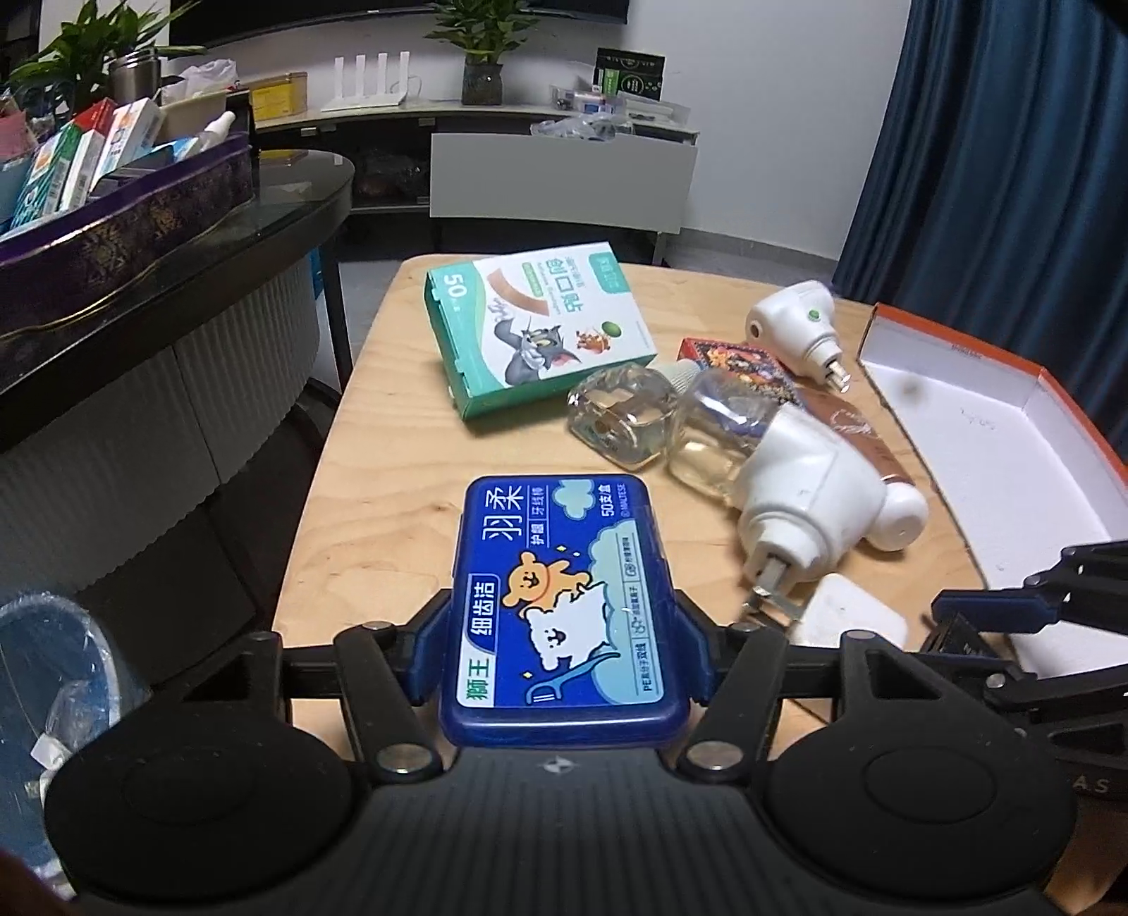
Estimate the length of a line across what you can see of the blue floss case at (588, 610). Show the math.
True size ≈ 5.2 cm
Endpoints: (450, 610), (676, 610)
Apparent size = 676 - 450 = 226 px
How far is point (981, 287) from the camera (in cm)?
100.1
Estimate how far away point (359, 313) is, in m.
1.096
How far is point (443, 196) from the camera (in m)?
1.065
